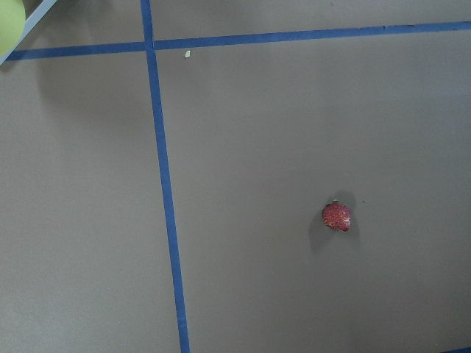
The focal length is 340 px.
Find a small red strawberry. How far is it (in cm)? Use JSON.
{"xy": [335, 213], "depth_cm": 36.7}
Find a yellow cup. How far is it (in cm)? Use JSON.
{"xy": [7, 40], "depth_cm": 27.1}
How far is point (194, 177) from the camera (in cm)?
37.5
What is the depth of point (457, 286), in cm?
41.7
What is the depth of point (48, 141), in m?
0.356
